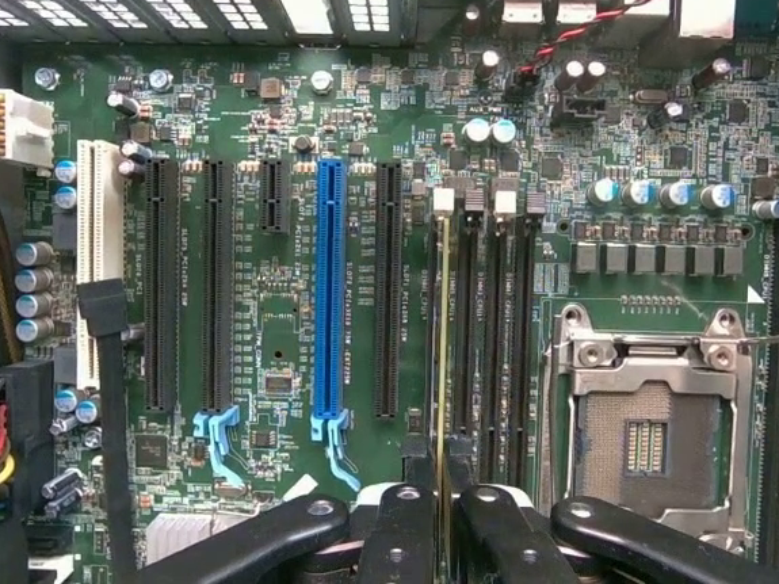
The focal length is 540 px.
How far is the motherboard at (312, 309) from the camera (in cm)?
20.0
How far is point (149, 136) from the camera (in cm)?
19.3
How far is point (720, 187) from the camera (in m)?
0.186
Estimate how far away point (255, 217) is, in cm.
19.5
